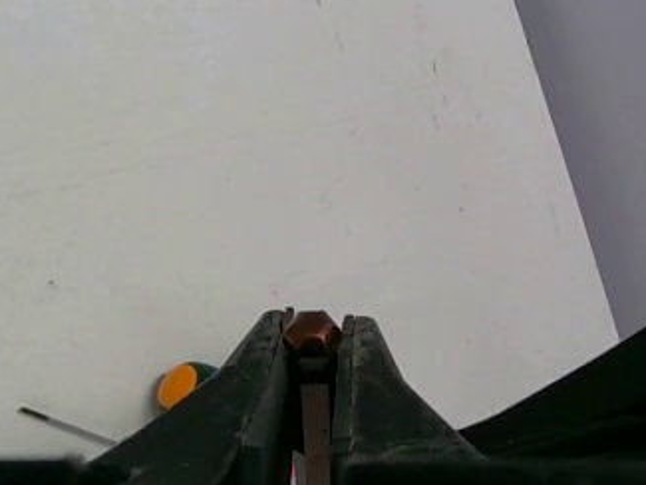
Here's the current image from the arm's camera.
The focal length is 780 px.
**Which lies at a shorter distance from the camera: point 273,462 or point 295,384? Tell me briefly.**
Going with point 273,462.

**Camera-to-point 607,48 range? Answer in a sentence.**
It's roughly 71.5 cm from the lens.

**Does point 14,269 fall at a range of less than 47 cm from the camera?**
Yes

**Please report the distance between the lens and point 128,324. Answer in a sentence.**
I'd estimate 36.9 cm.

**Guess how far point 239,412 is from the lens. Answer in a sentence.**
Its depth is about 9.5 cm.

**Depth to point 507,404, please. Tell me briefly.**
About 58.0 cm from the camera.

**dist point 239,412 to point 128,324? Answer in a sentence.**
It's about 28.6 cm.

